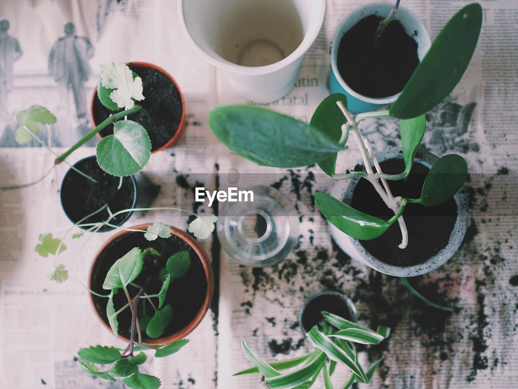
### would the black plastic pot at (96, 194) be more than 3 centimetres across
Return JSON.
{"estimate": true}

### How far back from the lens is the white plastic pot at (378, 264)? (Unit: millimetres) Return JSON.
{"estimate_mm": 395}

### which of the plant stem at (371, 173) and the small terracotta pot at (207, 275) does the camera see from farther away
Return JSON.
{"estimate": "small terracotta pot"}

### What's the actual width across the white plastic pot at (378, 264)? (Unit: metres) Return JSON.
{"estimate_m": 0.112}

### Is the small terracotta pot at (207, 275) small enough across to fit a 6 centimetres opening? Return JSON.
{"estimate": false}

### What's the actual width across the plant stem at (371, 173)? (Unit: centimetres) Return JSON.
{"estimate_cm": 0.7}

